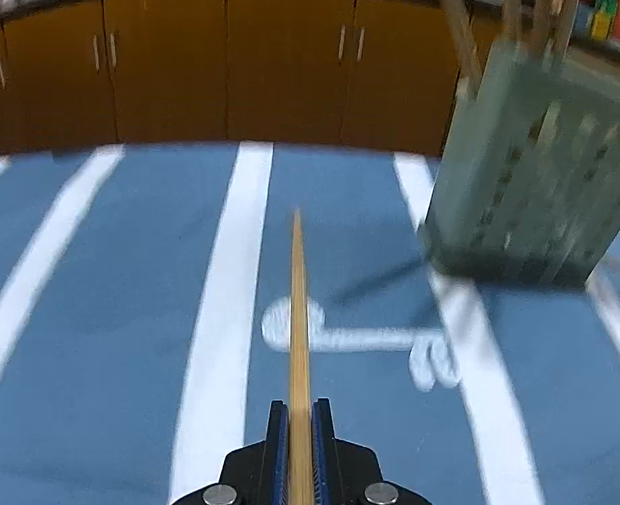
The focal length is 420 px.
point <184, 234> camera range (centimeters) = 25.7
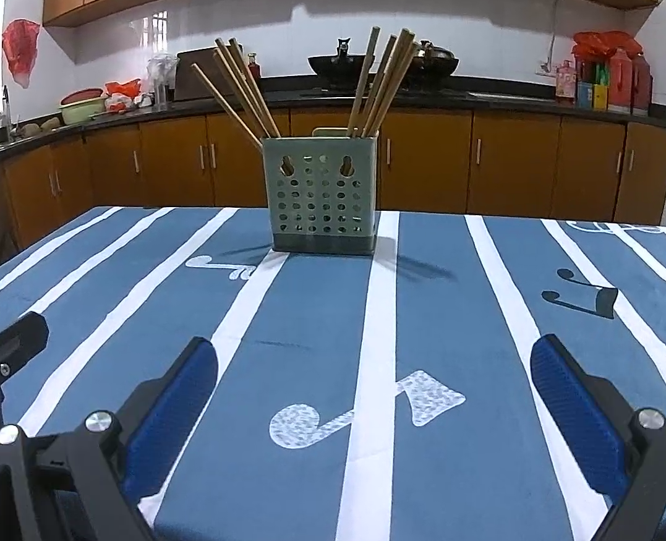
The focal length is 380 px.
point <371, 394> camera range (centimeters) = 26.2
